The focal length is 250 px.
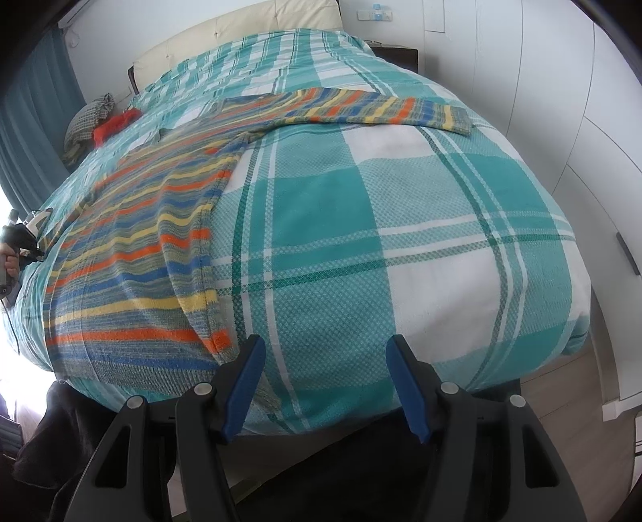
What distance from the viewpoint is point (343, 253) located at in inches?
6.10

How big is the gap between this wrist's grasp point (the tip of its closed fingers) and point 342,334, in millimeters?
18

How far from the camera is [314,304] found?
14.8 cm

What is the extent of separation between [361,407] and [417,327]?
7.7 centimetres

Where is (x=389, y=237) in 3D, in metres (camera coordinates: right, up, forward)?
(0.043, 0.025, 0.155)

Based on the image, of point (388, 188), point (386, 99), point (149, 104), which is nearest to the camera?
point (388, 188)

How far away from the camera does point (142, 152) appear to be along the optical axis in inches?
14.25

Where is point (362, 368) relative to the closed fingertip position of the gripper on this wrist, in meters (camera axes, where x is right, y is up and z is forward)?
(0.023, -0.021, 0.016)

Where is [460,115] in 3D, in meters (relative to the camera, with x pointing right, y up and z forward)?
(0.175, 0.207, 0.233)

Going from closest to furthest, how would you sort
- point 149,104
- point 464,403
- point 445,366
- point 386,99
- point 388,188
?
1. point 464,403
2. point 445,366
3. point 388,188
4. point 386,99
5. point 149,104

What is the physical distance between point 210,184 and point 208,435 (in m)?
0.215

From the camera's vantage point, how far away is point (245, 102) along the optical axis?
0.355 m

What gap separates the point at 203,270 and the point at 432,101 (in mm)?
356

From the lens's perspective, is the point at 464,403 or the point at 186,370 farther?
the point at 186,370

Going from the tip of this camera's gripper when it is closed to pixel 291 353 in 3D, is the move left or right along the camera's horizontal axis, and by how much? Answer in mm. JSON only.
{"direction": "left", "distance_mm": 22}

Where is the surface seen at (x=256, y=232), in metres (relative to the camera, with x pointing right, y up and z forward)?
(-0.048, 0.031, 0.169)

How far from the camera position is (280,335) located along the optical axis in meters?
0.148

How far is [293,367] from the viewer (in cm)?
14.9

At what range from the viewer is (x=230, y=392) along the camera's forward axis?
0.070 metres

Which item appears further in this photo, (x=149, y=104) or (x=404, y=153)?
(x=149, y=104)

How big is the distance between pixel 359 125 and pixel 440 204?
147mm

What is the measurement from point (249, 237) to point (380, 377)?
0.426 feet

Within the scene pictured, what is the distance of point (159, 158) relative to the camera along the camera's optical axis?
29.9 centimetres

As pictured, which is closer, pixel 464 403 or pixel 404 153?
pixel 464 403

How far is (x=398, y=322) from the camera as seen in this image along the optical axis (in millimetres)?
139

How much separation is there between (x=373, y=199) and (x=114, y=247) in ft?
0.825

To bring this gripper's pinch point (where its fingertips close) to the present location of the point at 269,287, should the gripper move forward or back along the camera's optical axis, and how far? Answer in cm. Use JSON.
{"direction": "forward", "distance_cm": 2.4}
